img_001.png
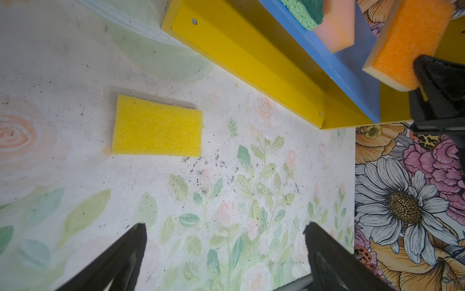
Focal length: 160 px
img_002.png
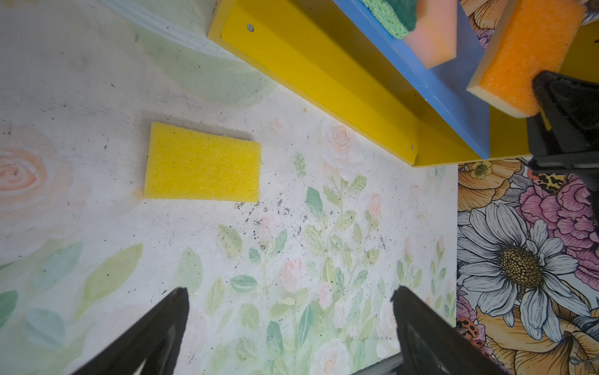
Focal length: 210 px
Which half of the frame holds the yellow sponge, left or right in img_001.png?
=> left
